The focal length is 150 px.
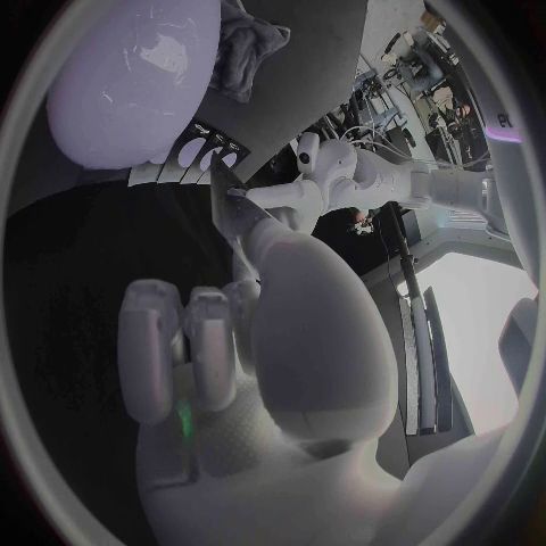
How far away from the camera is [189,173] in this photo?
0.354 m

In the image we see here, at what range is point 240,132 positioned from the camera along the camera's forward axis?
1.151ft

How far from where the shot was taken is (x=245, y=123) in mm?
328

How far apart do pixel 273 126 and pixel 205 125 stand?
244 millimetres

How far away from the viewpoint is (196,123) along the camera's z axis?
23.8 centimetres

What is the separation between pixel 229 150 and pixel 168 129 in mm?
354

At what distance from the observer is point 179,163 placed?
299 millimetres

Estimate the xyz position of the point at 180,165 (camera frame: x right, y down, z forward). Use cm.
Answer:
(-22.2, -21.5, 30.8)

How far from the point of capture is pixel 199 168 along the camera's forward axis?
14.43 inches

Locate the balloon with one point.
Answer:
[132, 74]

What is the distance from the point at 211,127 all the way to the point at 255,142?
0.195 m

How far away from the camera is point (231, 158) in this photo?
1.385ft

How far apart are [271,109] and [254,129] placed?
6.7 cm

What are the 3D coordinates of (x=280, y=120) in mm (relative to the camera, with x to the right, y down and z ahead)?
(35, -386, 390)

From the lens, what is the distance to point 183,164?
0.313m

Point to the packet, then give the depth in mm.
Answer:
[187,158], 306 mm
